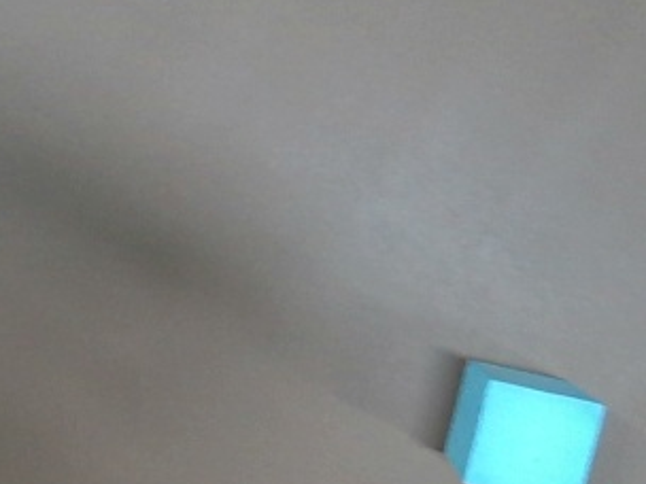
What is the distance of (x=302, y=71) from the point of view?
0.48m

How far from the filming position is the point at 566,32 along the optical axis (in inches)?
18.86

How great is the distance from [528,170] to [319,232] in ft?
0.41

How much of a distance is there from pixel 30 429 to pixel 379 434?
0.21m

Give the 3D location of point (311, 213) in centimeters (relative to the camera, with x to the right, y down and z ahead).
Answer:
(-0.7, -1.7, 48.1)

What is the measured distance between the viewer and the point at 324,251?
48.2cm

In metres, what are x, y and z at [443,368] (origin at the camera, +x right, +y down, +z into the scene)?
(0.070, 0.074, 0.488)

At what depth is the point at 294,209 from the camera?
18.92 inches

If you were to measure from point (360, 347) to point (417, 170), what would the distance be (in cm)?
10.8

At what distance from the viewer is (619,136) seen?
483mm

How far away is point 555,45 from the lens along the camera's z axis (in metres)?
0.48

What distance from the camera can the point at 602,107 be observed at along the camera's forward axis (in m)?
0.48

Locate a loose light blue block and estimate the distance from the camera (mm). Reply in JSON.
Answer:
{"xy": [525, 440], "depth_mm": 435}

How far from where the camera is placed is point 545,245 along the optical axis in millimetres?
485

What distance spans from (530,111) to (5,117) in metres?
0.31
